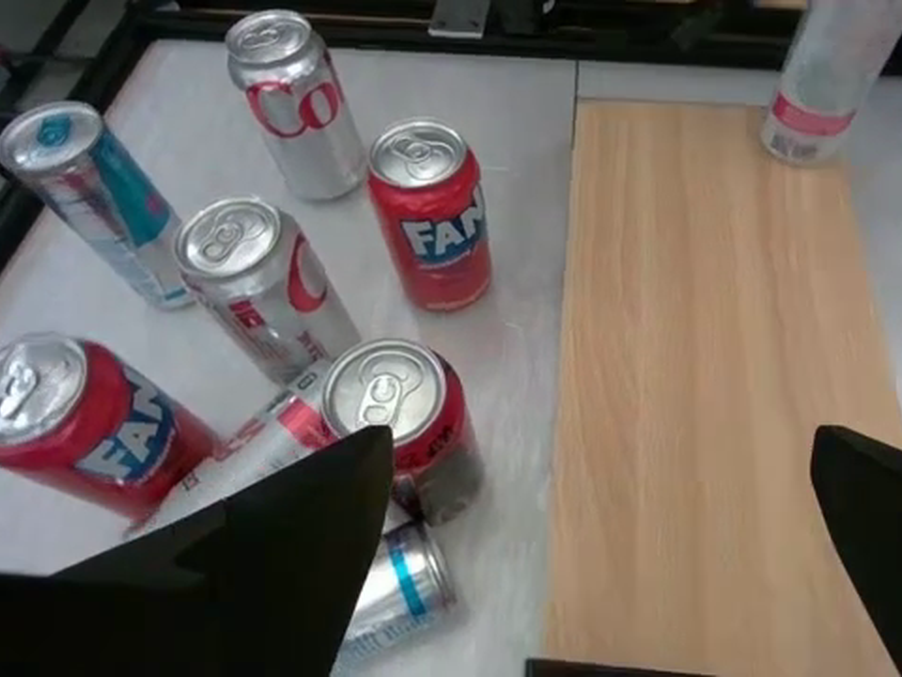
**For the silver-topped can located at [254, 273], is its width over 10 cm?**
no

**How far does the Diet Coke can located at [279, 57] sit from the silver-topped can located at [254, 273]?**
Around 16.8 cm, point to point.

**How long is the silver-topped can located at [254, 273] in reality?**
It's about 10.3 cm long.

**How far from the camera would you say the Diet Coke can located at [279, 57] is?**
Somewhere near 38.1 cm.

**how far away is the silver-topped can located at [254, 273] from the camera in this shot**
It's 30.1 cm away.

